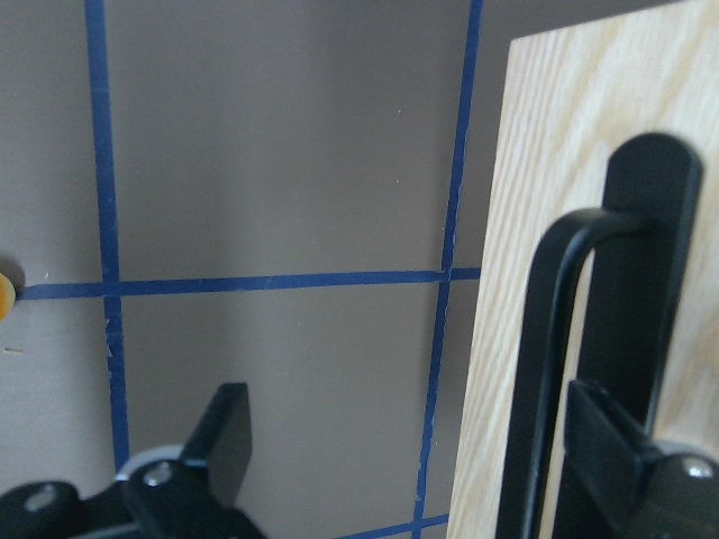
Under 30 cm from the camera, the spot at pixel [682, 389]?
Yes

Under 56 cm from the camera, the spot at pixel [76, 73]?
Yes

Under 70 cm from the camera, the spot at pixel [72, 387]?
Yes

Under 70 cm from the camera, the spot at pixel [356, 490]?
Yes

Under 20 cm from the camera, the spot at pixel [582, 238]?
Yes

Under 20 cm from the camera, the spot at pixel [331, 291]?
No

